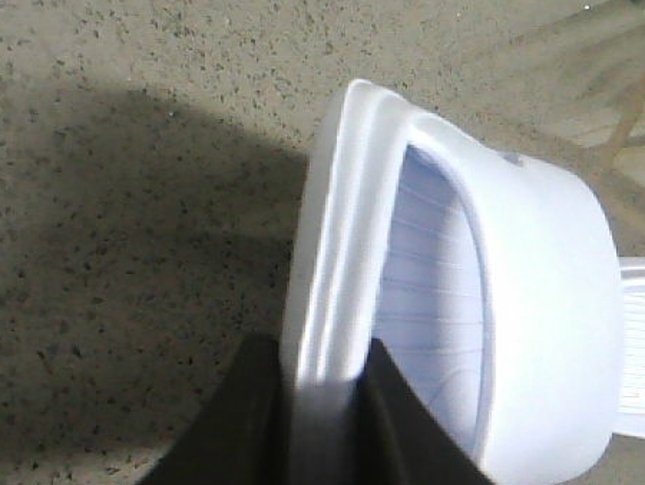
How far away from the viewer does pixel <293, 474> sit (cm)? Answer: 9.7
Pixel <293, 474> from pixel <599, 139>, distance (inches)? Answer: 23.0
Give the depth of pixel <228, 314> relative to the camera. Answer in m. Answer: 0.235
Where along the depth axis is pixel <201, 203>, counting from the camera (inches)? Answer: 9.2
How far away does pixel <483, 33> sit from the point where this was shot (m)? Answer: 0.460
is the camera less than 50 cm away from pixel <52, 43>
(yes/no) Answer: Yes.
